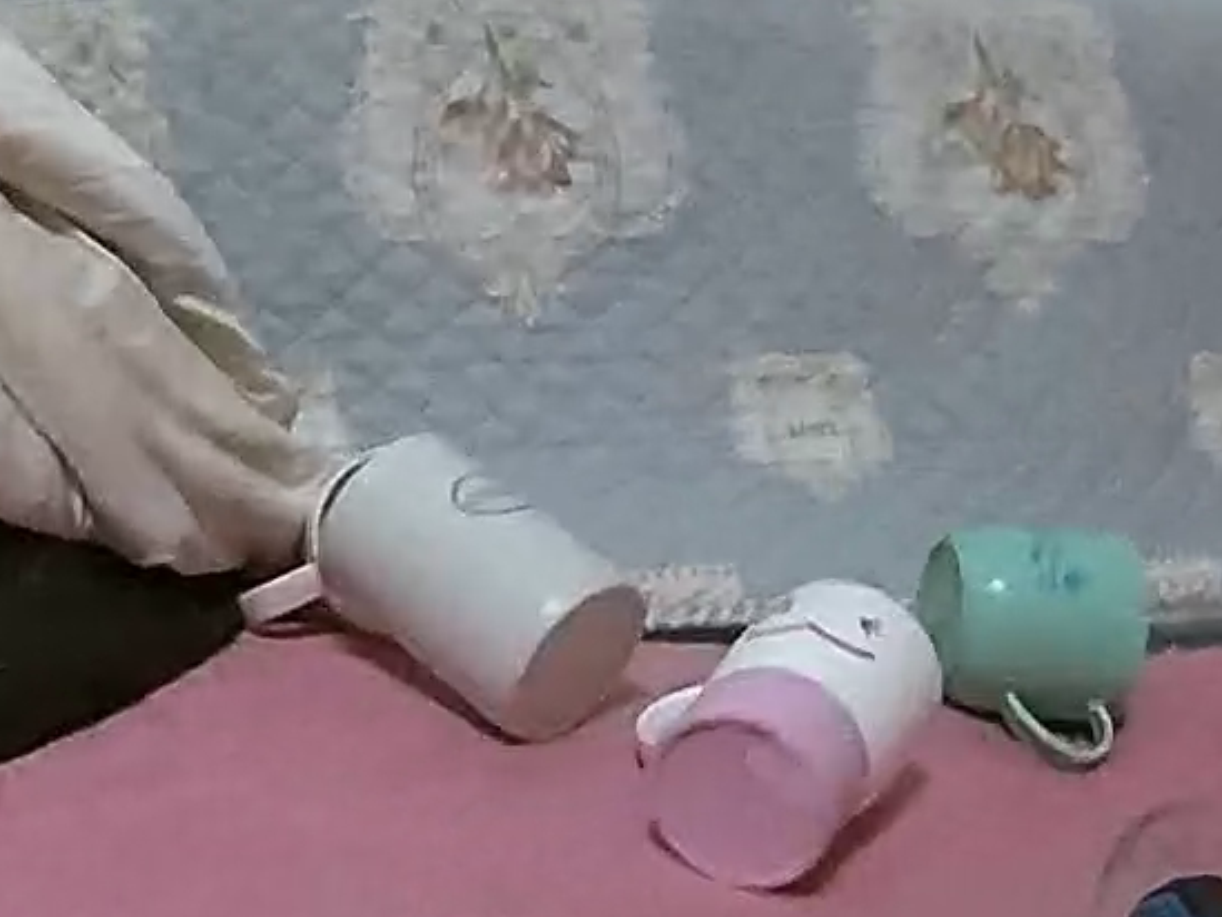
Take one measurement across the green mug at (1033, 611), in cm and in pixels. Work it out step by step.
True span ≈ 8.6 cm
Endpoints: (999, 715), (1061, 531)
Span in pixels = √((1061 − 999)² + (715 − 531)²) = 194 px
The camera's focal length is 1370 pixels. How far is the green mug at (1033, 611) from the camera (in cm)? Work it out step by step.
Distance = focal length × true span ÷ span in pixels = 1370 × 8.6 ÷ 194 = 60.7 cm
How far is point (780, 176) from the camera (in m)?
0.752
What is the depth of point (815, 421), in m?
0.743
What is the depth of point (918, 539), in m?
0.728
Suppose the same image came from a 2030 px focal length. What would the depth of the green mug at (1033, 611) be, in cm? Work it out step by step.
Distance = focal length × true span ÷ span in pixels = 2030 × 8.6 ÷ 194 = 90.0 cm
